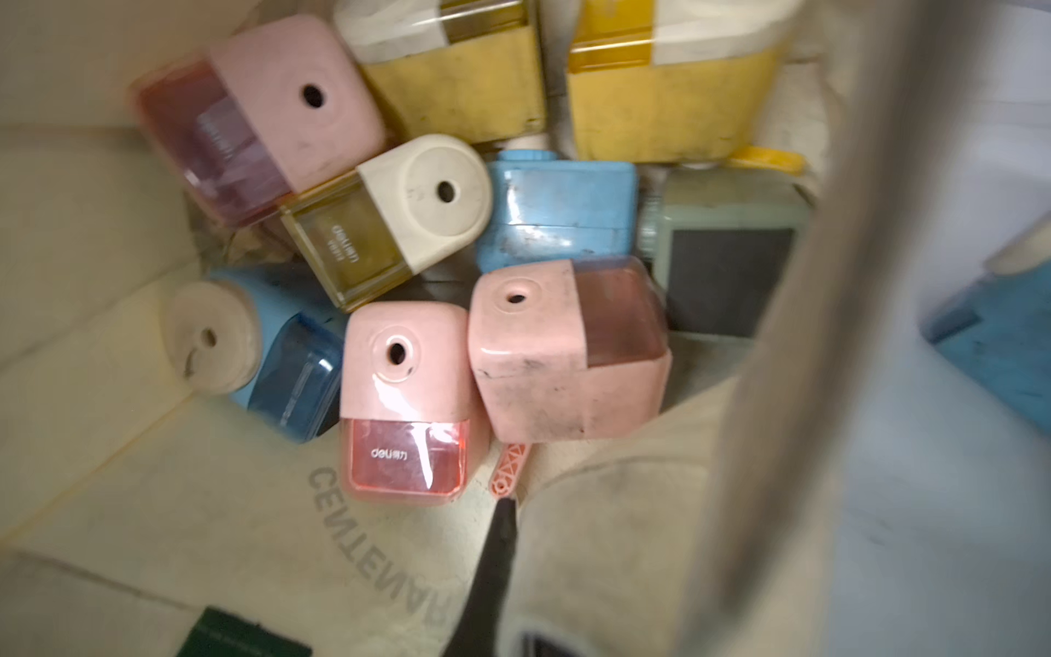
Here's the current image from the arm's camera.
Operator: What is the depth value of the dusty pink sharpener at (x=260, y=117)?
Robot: 0.129 meters
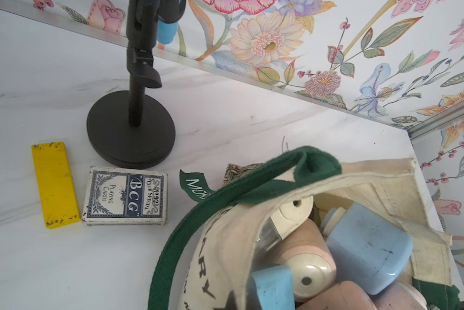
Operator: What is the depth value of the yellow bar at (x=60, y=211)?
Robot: 0.238 meters
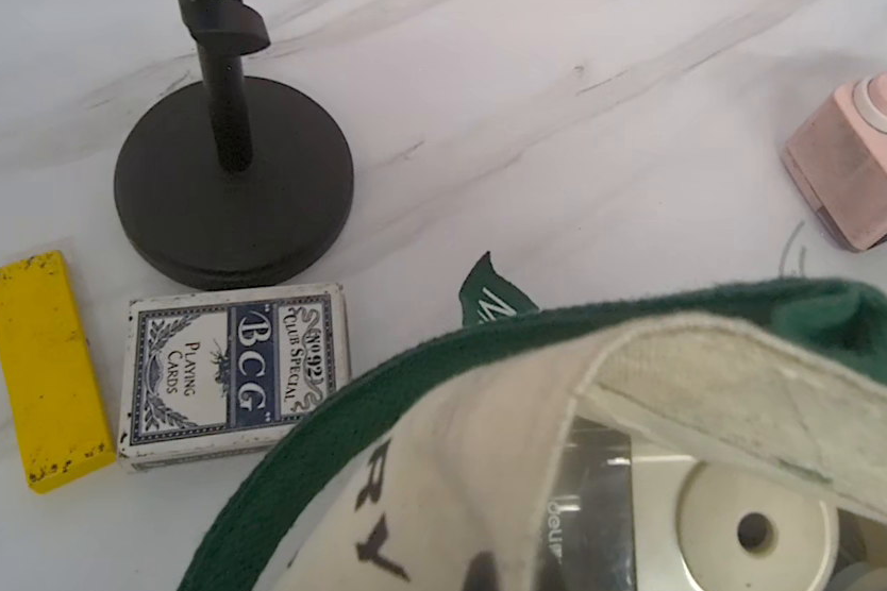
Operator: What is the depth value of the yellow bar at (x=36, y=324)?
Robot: 0.300 meters
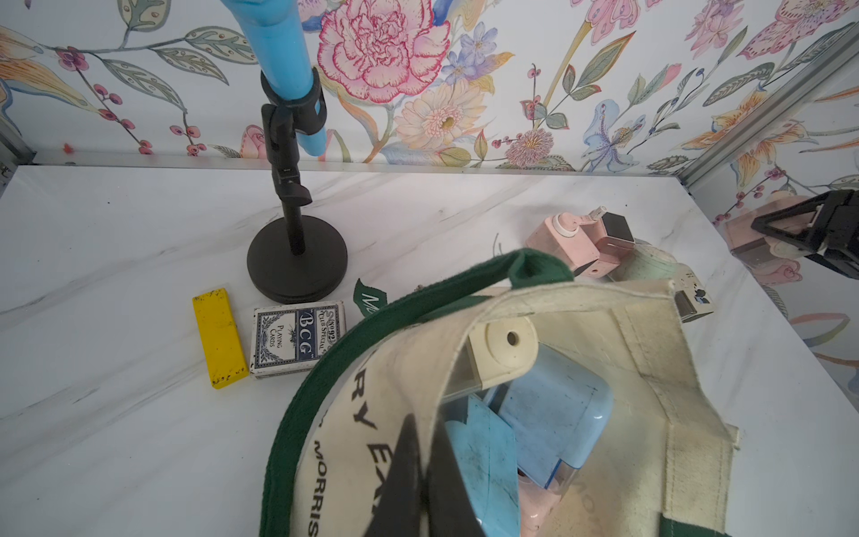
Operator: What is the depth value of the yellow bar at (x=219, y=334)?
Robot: 0.296 meters
